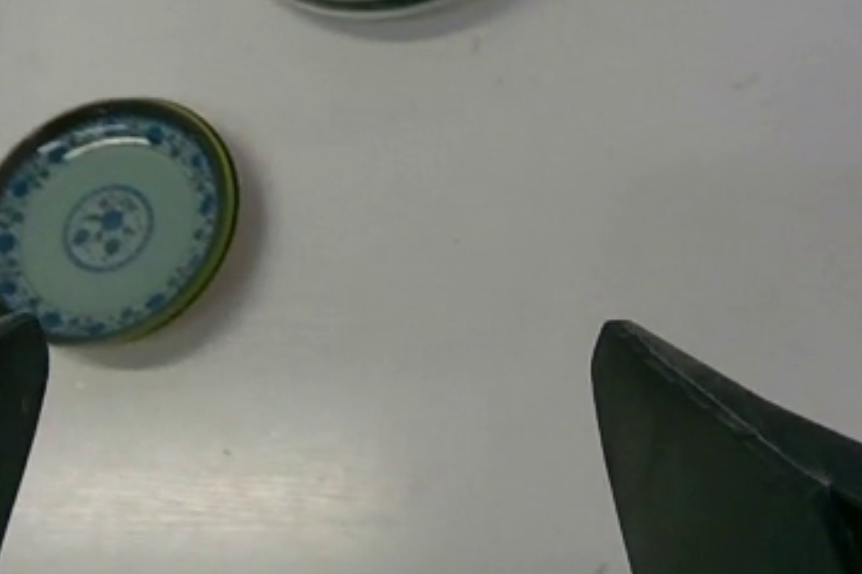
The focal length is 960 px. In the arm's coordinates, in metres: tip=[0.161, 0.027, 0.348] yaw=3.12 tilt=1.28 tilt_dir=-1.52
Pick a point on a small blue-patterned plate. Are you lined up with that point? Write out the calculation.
Small blue-patterned plate: pixel (103, 223)
Where the gripper would land if lowered vertically: (502, 528)
Error right in the picture: about -0.210 m
Error up in the picture: about 0.163 m
Picture right, in the arm's axes = (cos(yaw), sin(yaw)) = (cos(3.12), sin(3.12)) = (-1.000, 0.022)
Picture up, in the arm's axes = (-sin(yaw), cos(yaw)) = (-0.022, -1.000)
Move = error right * picture right + error up * picture up = -0.210 * (-1.000, 0.022) + 0.163 * (-0.022, -1.000) = (0.206, -0.168) m
Goal = tip + move = (0.161, 0.027) + (0.206, -0.168) = (0.367, -0.141) m
Length of the move = sqrt(0.206^2 + (-0.168)^2) = 0.266 m
Lined up (within 0.02 m)? 0.266 >= 0.02, so no
